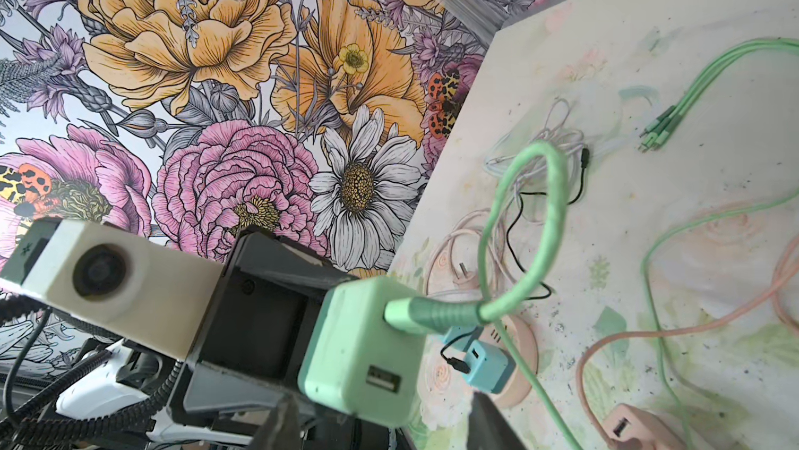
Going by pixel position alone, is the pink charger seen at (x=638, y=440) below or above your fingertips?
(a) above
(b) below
b
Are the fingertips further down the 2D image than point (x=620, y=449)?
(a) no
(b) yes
a
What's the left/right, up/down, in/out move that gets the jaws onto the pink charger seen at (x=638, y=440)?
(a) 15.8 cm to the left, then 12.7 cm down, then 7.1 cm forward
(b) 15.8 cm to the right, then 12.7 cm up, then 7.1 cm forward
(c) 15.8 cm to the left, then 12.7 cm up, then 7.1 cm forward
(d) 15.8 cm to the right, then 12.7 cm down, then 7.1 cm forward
d
